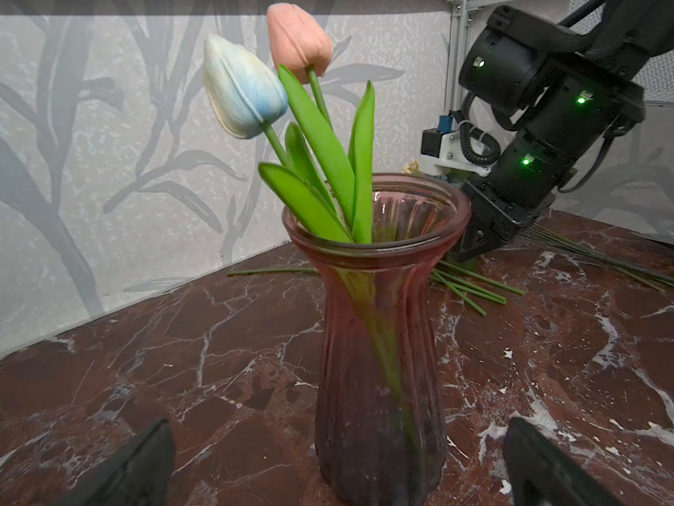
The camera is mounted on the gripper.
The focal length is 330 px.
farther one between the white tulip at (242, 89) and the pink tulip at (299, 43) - the pink tulip
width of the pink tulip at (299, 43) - 4.0 centimeters
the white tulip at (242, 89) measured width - 3.1 centimeters
